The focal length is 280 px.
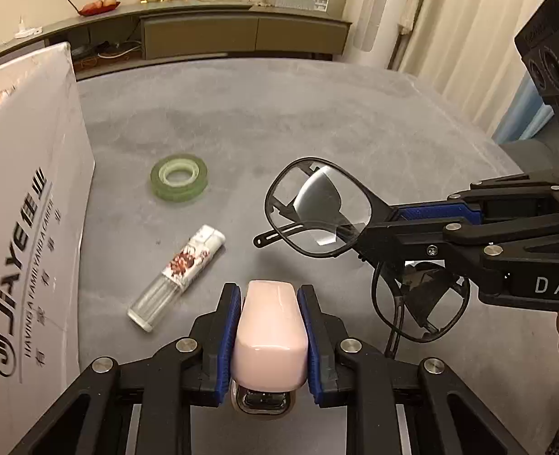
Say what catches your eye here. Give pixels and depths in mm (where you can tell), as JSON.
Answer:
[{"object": "green tape roll", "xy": [179, 176], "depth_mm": 222}, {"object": "lighter", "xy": [177, 278], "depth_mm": 159}, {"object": "white box", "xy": [18, 230]}, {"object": "pink stapler", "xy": [270, 334], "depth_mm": 81}]

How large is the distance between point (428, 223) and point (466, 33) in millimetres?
1827

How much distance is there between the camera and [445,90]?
1.383 meters

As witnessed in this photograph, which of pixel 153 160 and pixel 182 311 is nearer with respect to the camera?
pixel 182 311

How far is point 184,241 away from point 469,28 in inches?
73.93

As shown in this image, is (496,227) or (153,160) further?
(153,160)

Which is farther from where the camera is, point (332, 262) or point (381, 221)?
point (332, 262)

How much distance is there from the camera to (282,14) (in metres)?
1.158

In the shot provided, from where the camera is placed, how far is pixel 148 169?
22.4 centimetres

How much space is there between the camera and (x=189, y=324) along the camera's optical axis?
0.500ft

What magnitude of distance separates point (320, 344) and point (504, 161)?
1.811ft

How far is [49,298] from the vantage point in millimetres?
102

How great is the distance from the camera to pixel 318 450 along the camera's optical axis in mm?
117

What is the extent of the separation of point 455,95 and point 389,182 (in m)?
1.639

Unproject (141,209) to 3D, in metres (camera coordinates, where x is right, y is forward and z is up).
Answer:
(-0.106, 0.197, 0.014)

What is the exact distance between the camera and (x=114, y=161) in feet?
0.735

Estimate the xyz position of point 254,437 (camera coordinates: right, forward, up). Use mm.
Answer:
(-12, 118, -112)

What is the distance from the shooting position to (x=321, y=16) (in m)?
1.273
